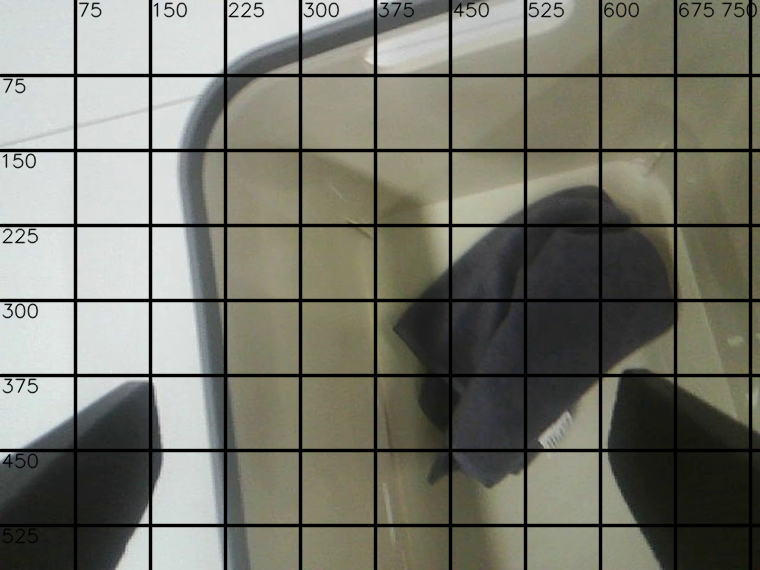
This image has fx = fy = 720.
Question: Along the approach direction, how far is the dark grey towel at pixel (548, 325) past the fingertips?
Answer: Around 22.2 cm forward.

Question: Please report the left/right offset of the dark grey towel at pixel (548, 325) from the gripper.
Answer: For the dark grey towel at pixel (548, 325): 8.6 cm right.

